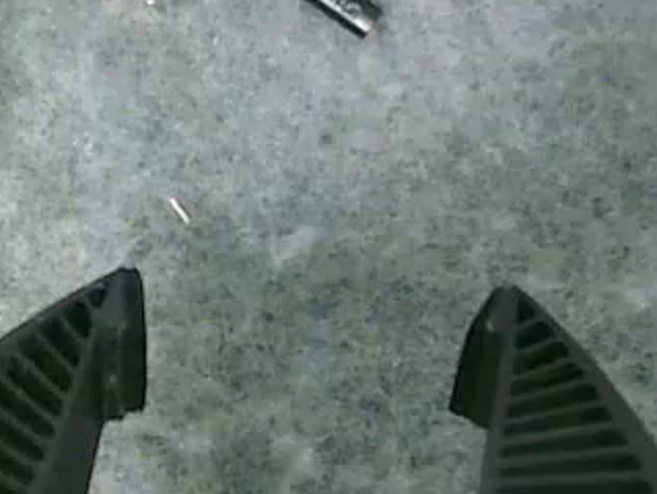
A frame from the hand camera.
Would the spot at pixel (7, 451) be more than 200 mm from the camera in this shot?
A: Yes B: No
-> B: No
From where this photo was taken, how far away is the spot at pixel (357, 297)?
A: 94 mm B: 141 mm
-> B: 141 mm
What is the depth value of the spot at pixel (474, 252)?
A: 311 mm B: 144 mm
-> B: 144 mm
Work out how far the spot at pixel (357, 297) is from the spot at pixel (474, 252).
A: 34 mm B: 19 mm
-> B: 19 mm
